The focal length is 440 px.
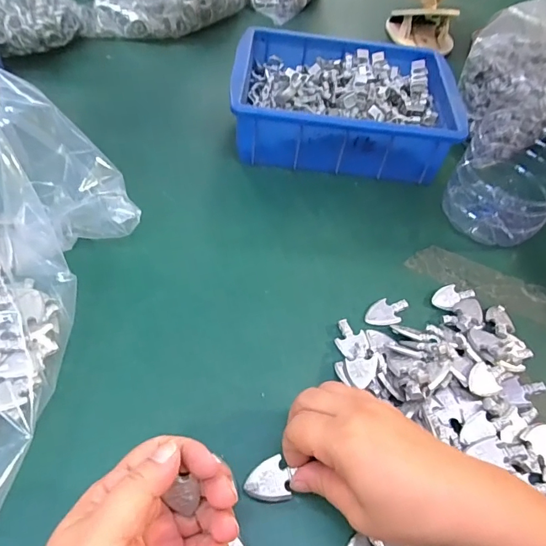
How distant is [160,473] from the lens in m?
0.218

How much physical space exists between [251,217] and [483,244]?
0.237 m

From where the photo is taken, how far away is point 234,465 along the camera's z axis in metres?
0.291

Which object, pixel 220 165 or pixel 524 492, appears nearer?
pixel 524 492

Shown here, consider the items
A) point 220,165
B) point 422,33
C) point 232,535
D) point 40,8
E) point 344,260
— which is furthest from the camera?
point 422,33

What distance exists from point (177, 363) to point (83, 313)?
8.4 cm

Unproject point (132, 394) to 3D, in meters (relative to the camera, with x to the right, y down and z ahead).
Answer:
(-0.104, 0.090, 0.323)

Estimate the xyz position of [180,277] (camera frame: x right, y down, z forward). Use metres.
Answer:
(-0.082, 0.004, 0.387)

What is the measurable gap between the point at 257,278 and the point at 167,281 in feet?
0.257

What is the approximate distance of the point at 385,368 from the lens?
331 millimetres

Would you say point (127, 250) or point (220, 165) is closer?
point (127, 250)

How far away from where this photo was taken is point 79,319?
33.9 centimetres

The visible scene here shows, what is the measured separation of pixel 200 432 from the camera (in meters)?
0.307

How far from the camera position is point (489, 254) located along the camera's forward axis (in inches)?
17.33

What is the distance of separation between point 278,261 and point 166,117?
23.9 centimetres

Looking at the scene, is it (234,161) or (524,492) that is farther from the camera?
(234,161)

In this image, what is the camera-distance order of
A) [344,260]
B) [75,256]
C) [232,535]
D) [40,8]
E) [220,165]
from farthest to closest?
1. [40,8]
2. [220,165]
3. [344,260]
4. [75,256]
5. [232,535]

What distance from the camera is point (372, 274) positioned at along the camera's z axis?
0.413 meters

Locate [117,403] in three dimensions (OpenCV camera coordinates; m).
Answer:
(-0.113, 0.095, 0.317)

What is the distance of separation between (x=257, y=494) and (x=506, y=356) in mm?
215

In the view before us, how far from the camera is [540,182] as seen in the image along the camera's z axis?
444 mm

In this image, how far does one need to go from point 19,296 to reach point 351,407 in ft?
0.855

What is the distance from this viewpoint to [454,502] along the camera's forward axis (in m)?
0.218
